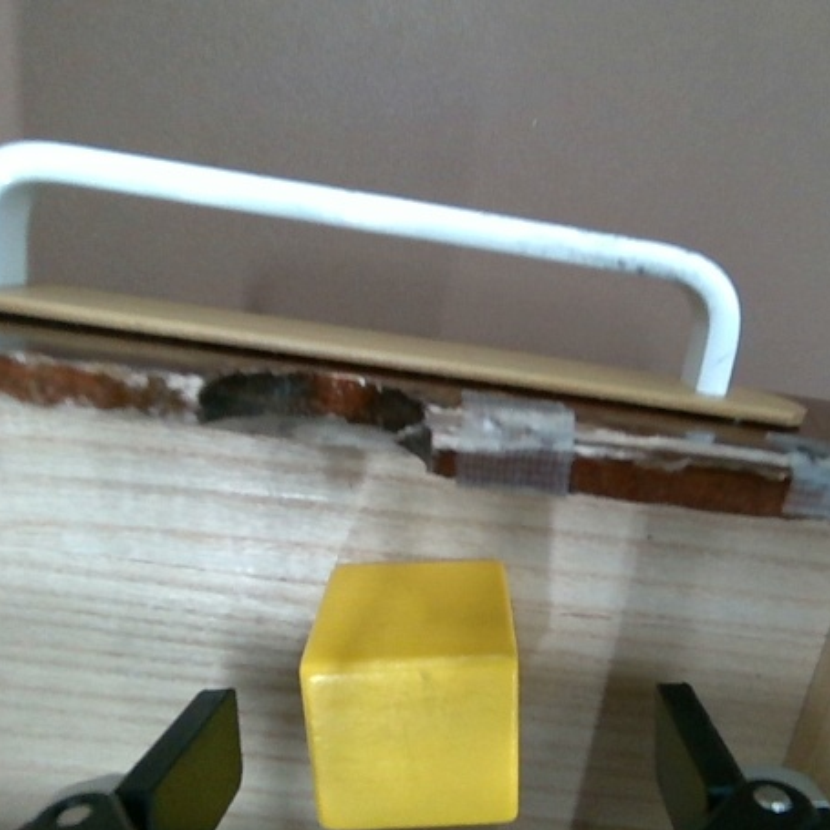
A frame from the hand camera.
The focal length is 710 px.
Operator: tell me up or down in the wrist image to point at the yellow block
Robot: up
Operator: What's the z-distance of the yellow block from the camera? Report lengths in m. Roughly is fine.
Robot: roughly 0.16 meters
